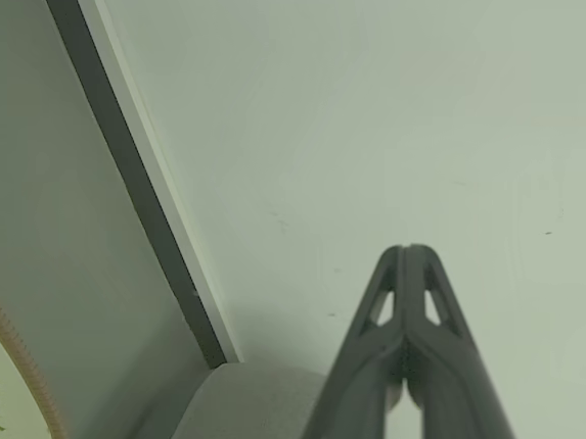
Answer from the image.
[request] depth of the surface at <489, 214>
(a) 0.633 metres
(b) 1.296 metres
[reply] (a) 0.633 metres
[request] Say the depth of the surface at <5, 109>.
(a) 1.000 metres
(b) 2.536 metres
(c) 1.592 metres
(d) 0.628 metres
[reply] (d) 0.628 metres
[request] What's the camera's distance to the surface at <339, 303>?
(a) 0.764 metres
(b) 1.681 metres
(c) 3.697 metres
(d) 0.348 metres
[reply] (a) 0.764 metres
